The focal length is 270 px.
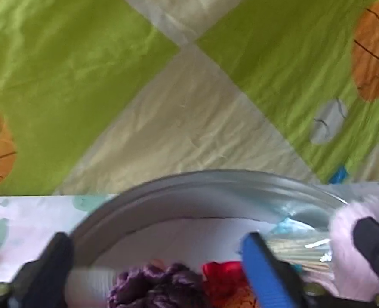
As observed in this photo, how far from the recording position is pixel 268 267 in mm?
87

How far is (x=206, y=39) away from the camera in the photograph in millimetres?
241

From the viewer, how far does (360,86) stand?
0.314 meters

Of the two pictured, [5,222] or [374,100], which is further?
[374,100]

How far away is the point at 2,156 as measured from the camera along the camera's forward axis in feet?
0.785

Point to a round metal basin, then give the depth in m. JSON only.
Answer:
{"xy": [207, 181], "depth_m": 0.249}

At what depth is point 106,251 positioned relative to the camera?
0.202 m

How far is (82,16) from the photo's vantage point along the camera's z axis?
18.9 cm

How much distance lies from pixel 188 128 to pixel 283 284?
0.237 metres

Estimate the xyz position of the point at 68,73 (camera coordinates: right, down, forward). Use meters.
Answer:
(-0.108, -0.075, 0.214)

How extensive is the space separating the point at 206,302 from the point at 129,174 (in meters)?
0.210

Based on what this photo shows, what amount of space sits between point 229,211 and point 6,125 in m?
0.251

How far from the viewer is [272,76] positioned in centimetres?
29.1

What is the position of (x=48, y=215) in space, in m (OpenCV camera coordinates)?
(-0.156, 0.068, 0.257)

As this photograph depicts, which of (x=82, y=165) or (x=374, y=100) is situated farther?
(x=374, y=100)

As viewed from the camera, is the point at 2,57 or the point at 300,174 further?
the point at 300,174

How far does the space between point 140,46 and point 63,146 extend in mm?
135

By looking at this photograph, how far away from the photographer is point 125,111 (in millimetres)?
264
